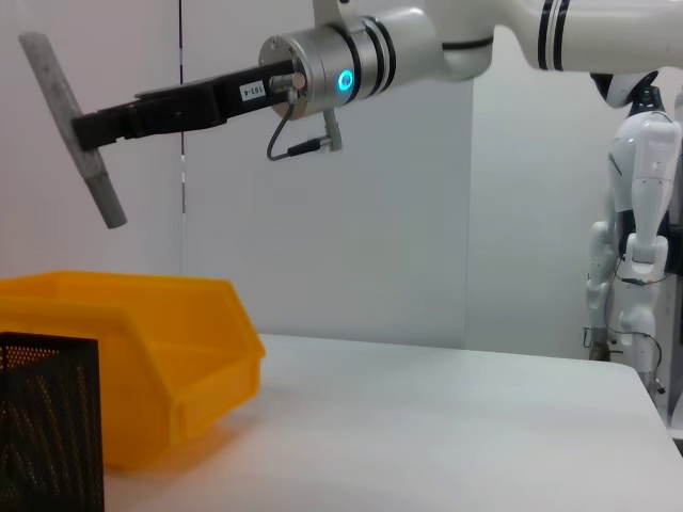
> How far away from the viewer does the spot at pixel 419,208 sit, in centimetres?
84 centimeters
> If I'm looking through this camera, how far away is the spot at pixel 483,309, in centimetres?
251 centimeters
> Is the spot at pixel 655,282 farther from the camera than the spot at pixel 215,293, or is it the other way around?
The spot at pixel 655,282
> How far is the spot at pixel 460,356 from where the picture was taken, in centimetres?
78 centimeters
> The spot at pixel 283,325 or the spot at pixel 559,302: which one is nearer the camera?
The spot at pixel 283,325
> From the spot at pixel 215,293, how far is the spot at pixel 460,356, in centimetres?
35 centimeters
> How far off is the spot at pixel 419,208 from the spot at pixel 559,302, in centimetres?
179 centimeters
